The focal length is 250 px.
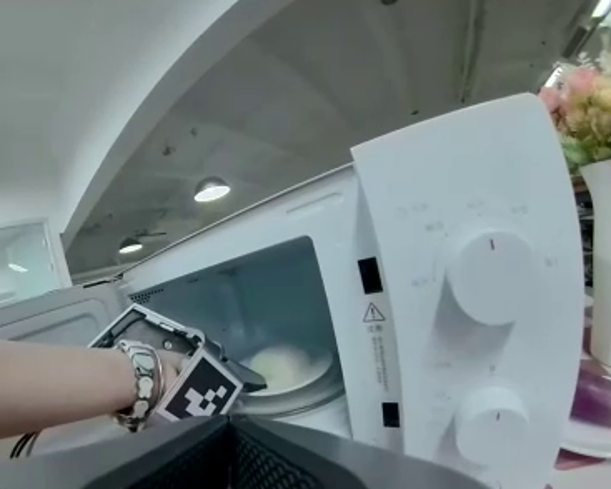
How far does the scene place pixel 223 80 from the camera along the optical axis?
267.9 centimetres

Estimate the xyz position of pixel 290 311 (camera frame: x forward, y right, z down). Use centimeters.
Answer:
(47.0, -2.6, 12.8)

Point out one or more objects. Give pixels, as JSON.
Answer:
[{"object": "control panel", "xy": [483, 275]}]

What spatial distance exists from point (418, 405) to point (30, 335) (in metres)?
0.375

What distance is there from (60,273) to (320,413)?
348.1cm

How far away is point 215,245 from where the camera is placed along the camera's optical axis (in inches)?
8.17

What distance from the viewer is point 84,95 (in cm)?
165.8

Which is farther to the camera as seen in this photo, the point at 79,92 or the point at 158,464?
the point at 79,92

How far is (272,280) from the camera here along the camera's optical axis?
47.8 cm

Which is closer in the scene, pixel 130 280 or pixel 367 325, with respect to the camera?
pixel 367 325

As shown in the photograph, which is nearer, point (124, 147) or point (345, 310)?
point (345, 310)

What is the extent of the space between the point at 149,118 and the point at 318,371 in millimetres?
1819

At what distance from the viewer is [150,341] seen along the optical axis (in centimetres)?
19.7

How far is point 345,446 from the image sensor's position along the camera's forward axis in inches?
2.72

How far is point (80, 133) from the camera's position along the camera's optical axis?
68.94 inches

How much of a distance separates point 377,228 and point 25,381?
0.213m

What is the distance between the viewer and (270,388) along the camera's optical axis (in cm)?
27.2

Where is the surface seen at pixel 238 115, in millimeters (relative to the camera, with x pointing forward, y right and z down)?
(3366, -843, -1840)
